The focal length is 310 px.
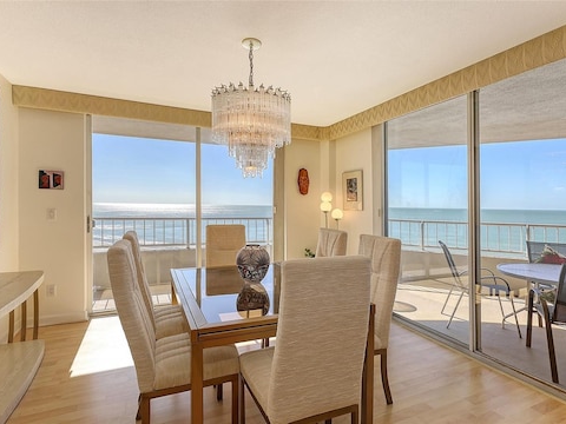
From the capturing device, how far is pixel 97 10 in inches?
74.5

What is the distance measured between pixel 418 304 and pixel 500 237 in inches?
48.5

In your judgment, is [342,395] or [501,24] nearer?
[342,395]

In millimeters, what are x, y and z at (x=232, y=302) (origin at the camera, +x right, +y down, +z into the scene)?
(-293, 527, 1823)

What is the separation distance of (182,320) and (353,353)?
1.31 m

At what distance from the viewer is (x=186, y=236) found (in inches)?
167

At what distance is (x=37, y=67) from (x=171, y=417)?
2983 mm

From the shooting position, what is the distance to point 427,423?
183 cm

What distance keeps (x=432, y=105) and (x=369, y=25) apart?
1.33 m

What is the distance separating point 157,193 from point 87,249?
38.4 inches

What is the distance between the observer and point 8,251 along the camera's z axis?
2.94 metres

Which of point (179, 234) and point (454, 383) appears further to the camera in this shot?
point (179, 234)

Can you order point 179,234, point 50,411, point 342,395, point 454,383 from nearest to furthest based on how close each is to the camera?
point 342,395 → point 50,411 → point 454,383 → point 179,234

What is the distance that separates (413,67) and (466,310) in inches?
87.4

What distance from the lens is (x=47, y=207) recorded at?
325 cm

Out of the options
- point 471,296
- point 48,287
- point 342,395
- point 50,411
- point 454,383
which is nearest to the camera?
point 342,395

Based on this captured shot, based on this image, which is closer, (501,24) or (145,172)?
(501,24)

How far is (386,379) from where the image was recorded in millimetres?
2004

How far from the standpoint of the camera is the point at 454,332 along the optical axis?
9.82ft

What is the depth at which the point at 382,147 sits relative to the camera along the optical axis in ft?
12.8

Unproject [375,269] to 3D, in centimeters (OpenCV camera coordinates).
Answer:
(61, 38, 208)

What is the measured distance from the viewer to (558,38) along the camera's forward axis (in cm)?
207

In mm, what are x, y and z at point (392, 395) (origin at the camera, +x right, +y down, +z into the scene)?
(731, 1230, 2109)
